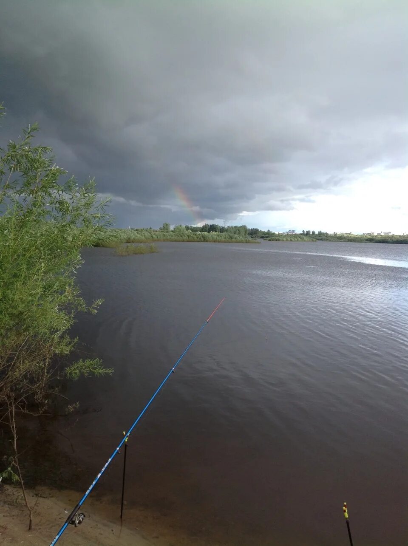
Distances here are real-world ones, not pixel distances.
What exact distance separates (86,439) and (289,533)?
3.75 metres

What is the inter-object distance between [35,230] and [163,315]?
942 cm

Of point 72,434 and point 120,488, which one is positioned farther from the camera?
point 72,434

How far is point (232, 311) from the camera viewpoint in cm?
1612

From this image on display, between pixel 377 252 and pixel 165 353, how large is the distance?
259 feet

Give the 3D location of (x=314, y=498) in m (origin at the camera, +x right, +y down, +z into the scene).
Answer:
(1.71, 3.48, 4.98)

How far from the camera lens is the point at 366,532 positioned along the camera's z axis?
446 cm

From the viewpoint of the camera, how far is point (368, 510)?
15.8ft

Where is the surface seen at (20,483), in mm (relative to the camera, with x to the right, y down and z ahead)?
(-2654, 3043, 4660)

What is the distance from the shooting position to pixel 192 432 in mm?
6492

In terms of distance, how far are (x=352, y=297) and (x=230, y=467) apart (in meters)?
17.2

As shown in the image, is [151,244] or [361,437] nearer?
[361,437]

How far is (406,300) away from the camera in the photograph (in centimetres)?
1980

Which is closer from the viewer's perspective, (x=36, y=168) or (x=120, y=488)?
(x=120, y=488)

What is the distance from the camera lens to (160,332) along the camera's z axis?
41.2ft

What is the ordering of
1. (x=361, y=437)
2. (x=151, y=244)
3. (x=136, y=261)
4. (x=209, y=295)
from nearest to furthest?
(x=361, y=437)
(x=209, y=295)
(x=136, y=261)
(x=151, y=244)

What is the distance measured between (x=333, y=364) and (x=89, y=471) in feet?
24.7

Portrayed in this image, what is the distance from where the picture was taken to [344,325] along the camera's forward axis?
1403cm

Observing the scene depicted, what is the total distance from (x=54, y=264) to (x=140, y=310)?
943cm

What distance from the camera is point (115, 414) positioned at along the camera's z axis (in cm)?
704

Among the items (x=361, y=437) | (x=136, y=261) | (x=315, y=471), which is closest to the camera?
(x=315, y=471)

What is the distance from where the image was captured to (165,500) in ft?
15.4

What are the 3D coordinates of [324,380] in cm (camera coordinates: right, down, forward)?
(334, 297, 891)
